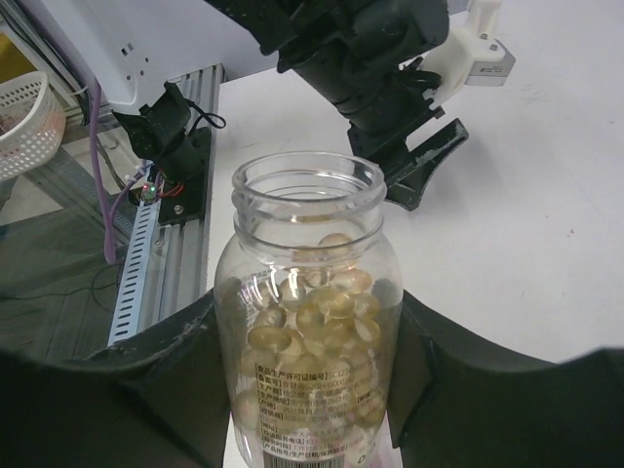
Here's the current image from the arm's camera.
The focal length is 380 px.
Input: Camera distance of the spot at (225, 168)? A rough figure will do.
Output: 582 mm.
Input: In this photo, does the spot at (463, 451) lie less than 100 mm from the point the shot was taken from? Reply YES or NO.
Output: YES.
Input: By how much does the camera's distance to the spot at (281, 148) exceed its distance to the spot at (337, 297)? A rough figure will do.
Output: 490 mm.
